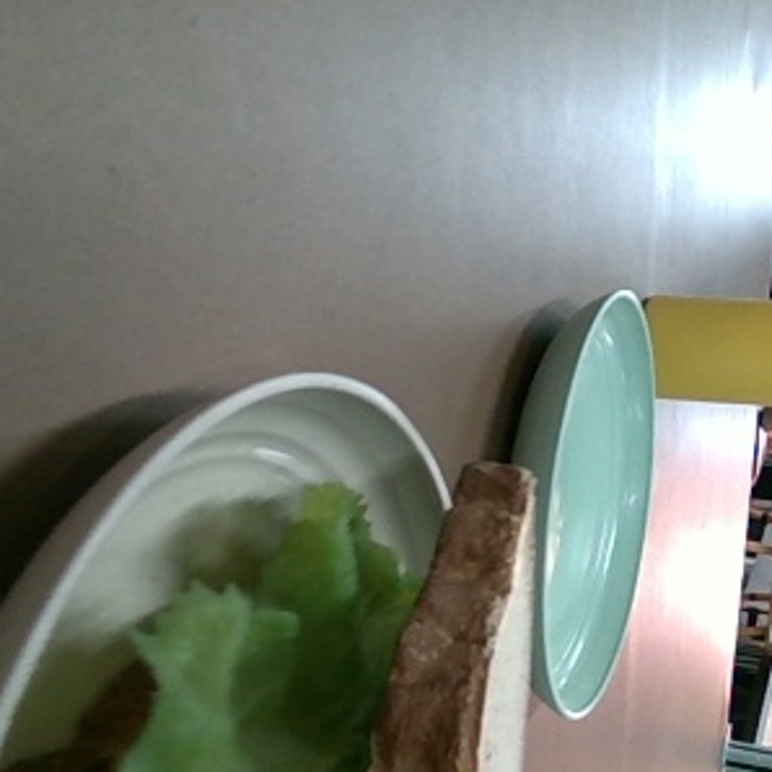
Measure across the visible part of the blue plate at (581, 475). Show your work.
Physical size ≈ 18.8 cm
Opposite edges: (568, 716), (592, 305)
Size in the image = √((592 - 568)² + (716 - 305)²) = 412 px
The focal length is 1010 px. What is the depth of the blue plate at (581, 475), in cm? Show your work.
Depth = focal length × physical size / size in the image = 1010 × 18.8 / 412 = 46.1 cm
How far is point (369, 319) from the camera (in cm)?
28.9
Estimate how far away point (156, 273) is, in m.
0.201
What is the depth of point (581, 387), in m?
0.482
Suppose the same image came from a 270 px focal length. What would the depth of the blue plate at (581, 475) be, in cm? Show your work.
Depth = focal length × physical size / size in the image = 270 × 18.8 / 412 = 12.3 cm
